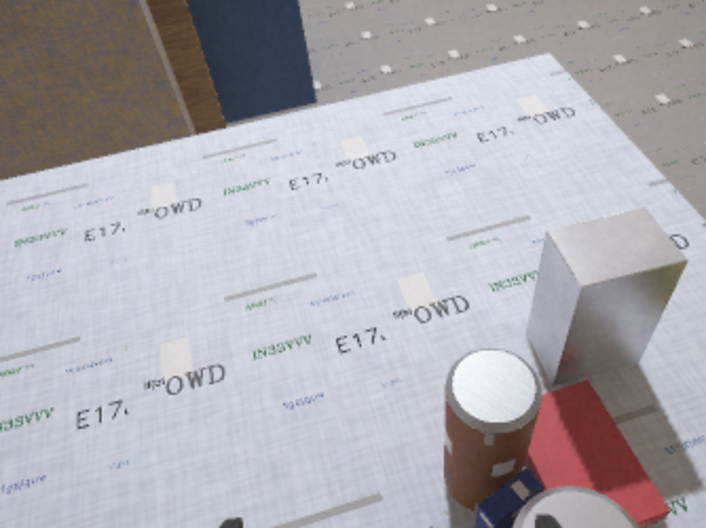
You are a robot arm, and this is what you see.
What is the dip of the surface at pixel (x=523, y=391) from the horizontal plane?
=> 2°
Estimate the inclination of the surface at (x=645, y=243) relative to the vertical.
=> 90°
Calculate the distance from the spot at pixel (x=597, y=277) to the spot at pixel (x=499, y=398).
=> 0.113 meters
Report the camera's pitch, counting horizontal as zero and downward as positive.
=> 49°
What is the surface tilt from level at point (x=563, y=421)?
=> 0°
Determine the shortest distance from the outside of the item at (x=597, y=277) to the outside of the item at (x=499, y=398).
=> 0.068 meters
